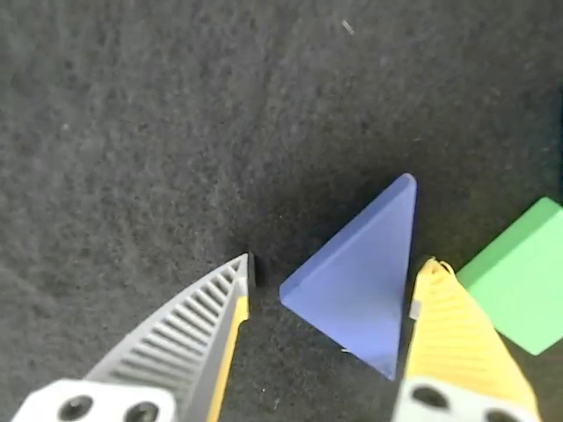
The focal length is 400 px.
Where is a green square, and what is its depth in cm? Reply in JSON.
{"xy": [519, 281], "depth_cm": 10.0}
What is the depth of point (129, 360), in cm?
8.4
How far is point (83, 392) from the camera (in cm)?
7.2
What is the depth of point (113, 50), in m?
0.09
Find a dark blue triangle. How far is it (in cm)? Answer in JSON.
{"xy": [361, 294], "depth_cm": 10.7}
